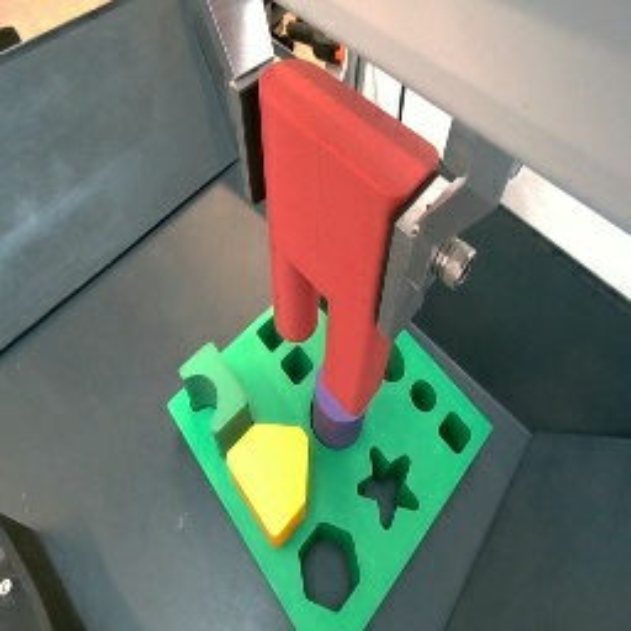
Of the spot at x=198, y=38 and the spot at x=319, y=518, the spot at x=319, y=518 is lower.
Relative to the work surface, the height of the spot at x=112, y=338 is 0.000 metres.
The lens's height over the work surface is 0.403 metres.
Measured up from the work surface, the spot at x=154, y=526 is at 0.000 metres.
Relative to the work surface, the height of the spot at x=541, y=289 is 0.113 metres.
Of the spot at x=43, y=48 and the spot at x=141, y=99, the spot at x=43, y=48 is higher.
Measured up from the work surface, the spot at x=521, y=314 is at 0.085 metres.
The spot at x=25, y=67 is 0.137 metres above the work surface.
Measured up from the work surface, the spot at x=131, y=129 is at 0.071 metres.
